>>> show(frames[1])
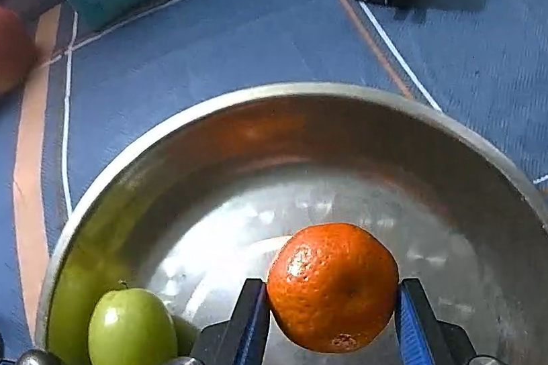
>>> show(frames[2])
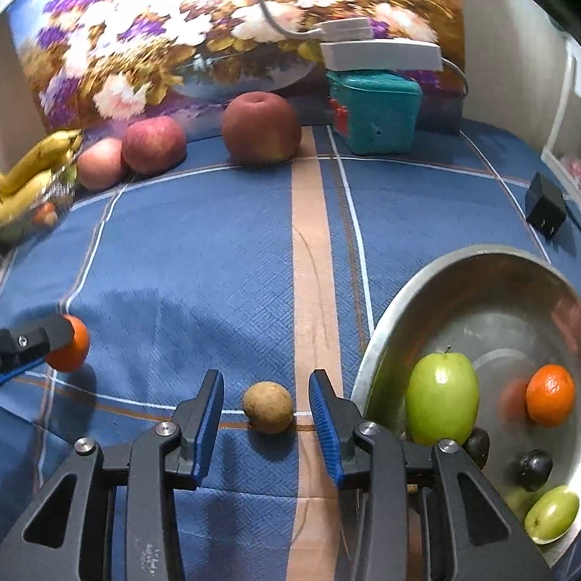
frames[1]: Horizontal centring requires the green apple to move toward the right.
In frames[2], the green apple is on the right.
